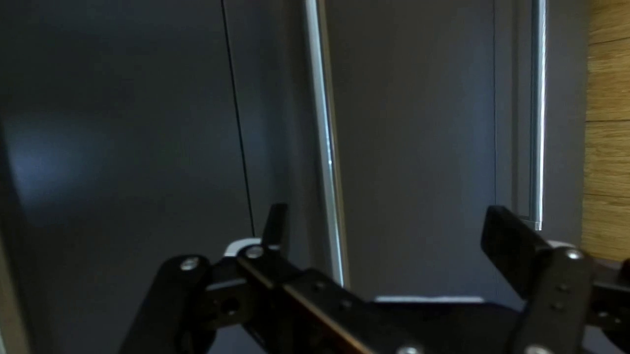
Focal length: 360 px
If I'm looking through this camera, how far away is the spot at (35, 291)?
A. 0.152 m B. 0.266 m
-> A
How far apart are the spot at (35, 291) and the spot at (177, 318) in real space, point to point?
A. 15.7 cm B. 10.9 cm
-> B
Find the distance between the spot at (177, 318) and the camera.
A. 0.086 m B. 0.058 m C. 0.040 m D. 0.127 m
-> A
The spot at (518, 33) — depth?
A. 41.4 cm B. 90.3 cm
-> A
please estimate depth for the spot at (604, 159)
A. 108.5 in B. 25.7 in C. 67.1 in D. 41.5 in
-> B
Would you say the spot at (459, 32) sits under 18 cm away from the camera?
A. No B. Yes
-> A
